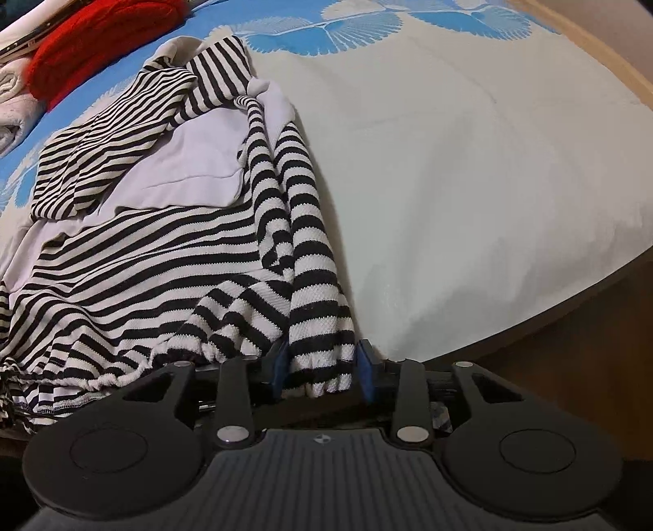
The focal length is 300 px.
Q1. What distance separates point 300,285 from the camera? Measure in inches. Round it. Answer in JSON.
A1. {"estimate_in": 6}

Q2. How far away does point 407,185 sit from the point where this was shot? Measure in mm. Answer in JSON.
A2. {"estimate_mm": 218}

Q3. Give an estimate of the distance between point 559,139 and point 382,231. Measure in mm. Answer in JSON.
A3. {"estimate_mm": 228}

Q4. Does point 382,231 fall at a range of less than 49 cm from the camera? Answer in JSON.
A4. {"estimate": true}

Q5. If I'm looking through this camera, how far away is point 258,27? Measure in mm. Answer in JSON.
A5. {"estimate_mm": 442}

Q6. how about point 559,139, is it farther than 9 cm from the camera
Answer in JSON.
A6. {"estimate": true}

